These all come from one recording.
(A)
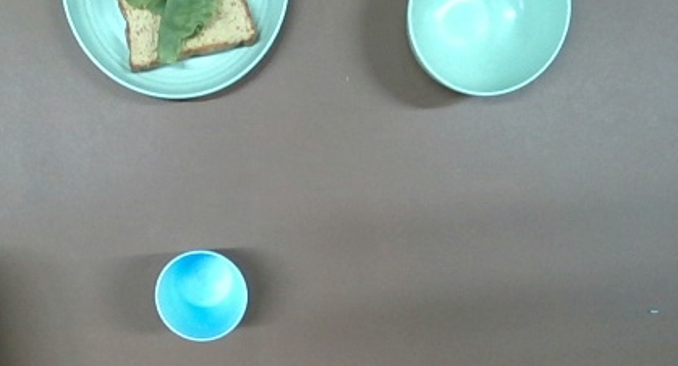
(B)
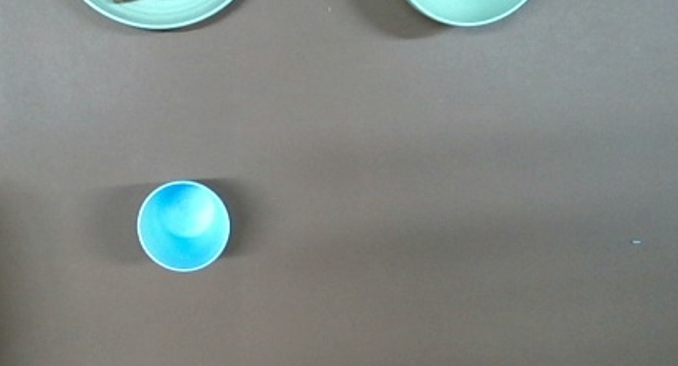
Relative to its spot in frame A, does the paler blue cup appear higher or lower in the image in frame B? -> higher
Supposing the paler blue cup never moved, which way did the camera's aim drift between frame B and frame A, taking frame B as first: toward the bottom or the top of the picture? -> the top
